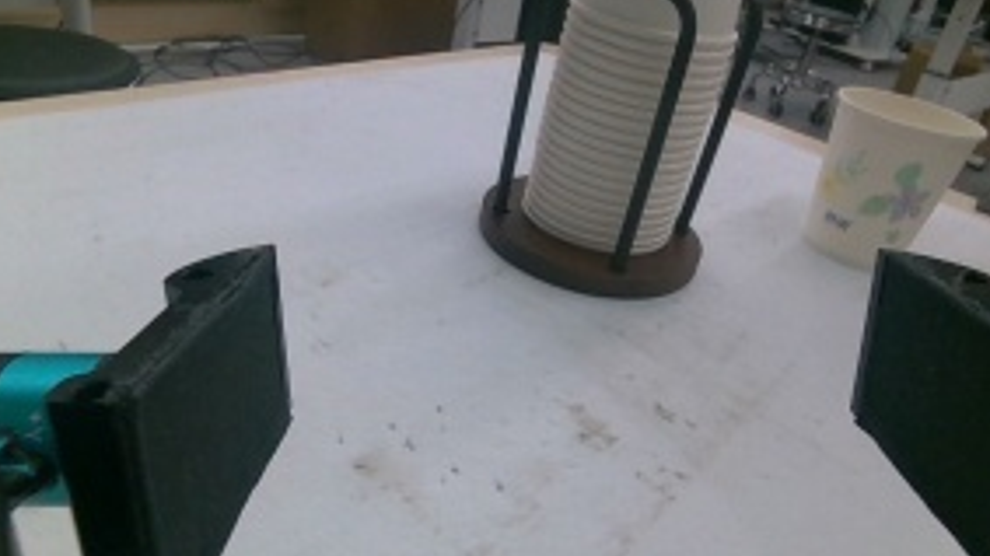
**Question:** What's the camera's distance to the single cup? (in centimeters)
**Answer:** 37.4 cm

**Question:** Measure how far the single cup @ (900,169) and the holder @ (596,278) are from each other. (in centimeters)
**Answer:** 17.3 cm

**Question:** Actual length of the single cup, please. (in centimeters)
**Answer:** 9.8 cm

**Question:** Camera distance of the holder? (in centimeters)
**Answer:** 32.5 cm

